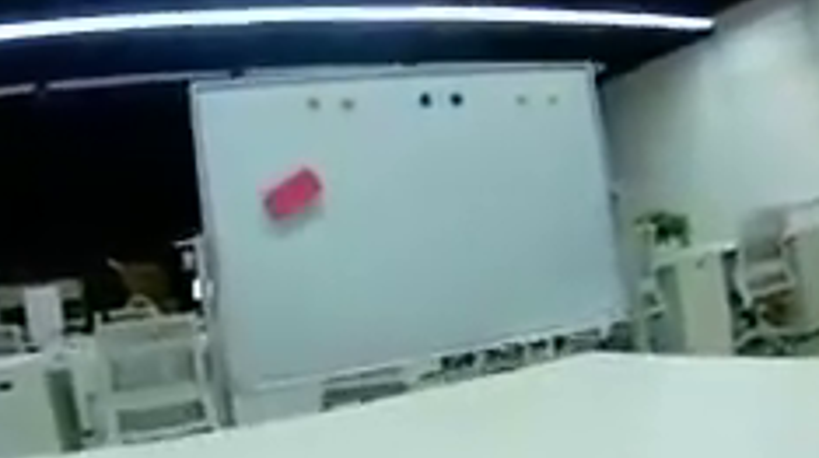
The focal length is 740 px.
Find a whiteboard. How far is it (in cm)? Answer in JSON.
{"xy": [453, 235], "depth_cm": 149.4}
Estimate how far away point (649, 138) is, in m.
6.223
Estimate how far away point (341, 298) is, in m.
1.393
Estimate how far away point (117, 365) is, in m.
3.080
